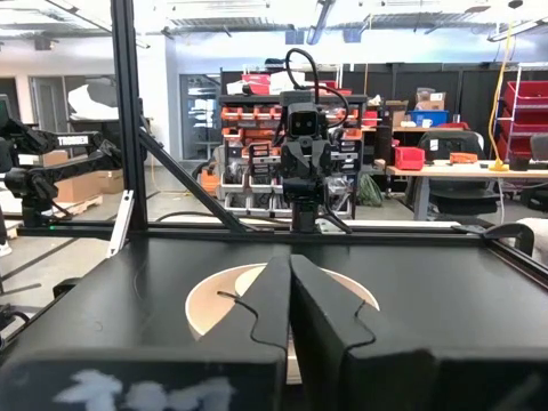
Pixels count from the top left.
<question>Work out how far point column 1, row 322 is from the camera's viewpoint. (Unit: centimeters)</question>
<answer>Close to 39.1 cm.</answer>
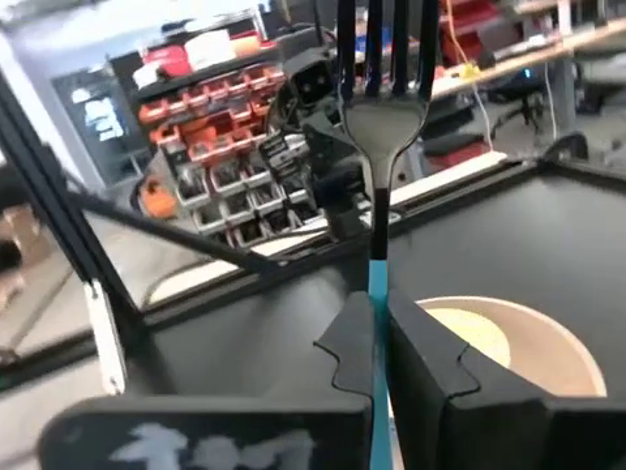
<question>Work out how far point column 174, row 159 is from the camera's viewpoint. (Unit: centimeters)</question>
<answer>Close to 205.1 cm.</answer>
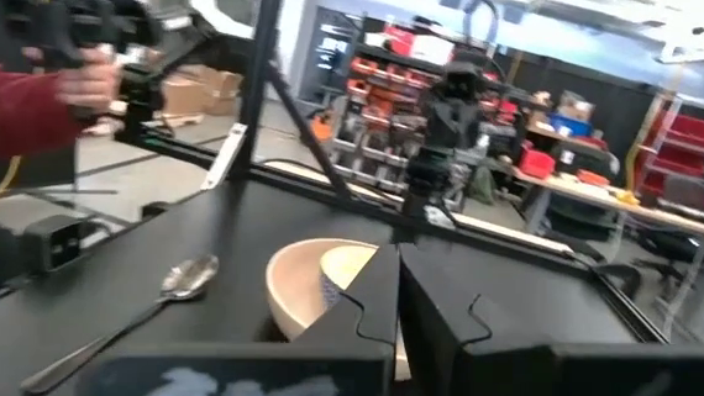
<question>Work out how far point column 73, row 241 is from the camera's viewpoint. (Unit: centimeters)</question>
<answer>Close to 40.1 cm.</answer>
